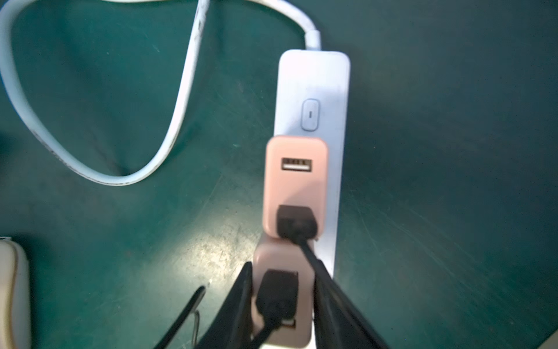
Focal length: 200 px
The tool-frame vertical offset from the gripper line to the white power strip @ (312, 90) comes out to seventy-two millimetres up.
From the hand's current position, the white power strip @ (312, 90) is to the right.
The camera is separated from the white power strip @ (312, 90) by one hundred twenty-one millimetres.
